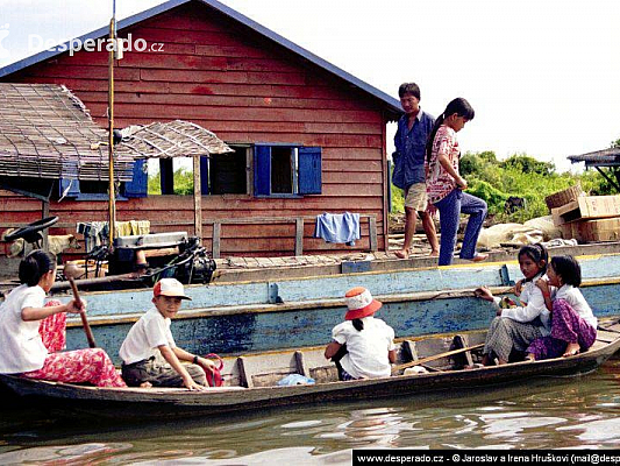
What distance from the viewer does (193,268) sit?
885 centimetres

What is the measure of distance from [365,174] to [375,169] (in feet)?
0.64

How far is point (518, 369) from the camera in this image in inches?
314

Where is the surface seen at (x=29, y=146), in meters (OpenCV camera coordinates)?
(-2.82, -0.87, 8.95)

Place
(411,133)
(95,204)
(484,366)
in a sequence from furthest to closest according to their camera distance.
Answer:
(95,204), (411,133), (484,366)

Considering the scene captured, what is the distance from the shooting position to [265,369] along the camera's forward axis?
8348 mm

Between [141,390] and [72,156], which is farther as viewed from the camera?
[72,156]

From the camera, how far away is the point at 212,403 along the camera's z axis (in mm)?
7202

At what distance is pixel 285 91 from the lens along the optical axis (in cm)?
1538

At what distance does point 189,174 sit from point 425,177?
24.0 m

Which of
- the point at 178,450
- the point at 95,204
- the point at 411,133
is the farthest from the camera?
the point at 95,204

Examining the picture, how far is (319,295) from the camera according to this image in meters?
8.86

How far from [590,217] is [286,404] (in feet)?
19.9

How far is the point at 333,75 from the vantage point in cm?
1542

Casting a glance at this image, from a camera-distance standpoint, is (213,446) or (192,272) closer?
(213,446)

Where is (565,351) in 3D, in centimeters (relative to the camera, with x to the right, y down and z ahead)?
(236, 109, 818)

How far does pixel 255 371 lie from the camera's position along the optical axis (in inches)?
327

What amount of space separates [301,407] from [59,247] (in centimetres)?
705

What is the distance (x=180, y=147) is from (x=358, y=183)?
190 inches

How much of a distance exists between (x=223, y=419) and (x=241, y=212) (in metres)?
8.15

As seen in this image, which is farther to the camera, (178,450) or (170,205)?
(170,205)

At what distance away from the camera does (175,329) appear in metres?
8.29

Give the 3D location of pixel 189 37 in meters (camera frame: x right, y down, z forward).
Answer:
(-2.03, -3.26, 14.89)
